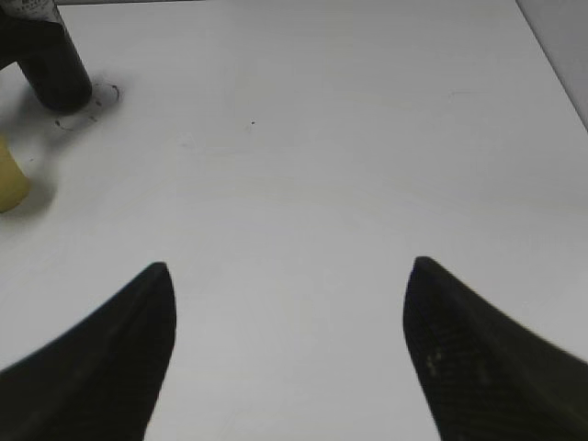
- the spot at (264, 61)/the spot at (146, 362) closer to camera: The spot at (146, 362).
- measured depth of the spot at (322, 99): 493mm.
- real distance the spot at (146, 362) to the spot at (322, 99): 425mm.
